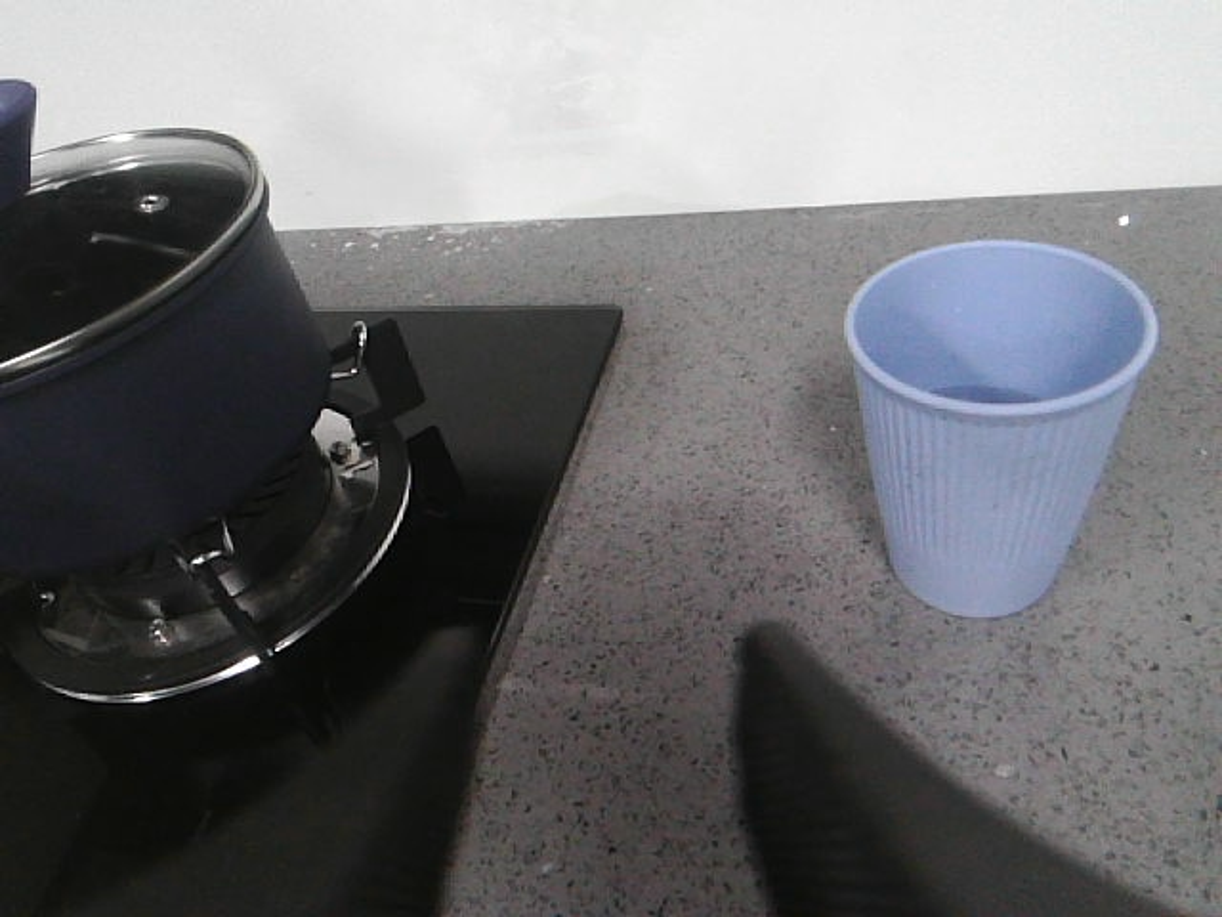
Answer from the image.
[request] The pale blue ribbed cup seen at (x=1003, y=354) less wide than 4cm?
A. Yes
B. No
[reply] B. No
